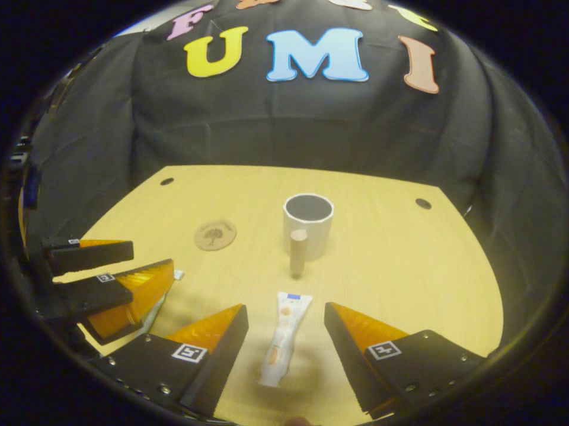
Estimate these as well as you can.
If you measured from the camera, how much farther would the point at 214,110 be than the point at 413,261? Round it. Don't use digits. thirty-one centimetres
Could you estimate how far the point at 402,126 is from the camera? Round it. Don't use digits. fifty-two centimetres
Find the depth of the point at 315,255. Round it. Don't use digits. thirty-two centimetres
Find out if the point at 176,319 is farther than 40 centimetres from the camera
Write 1 for yes and 0 for no. 0
Is the point at 342,108 at a shallower depth than the point at 265,277? Write 1 for yes and 0 for no. 0
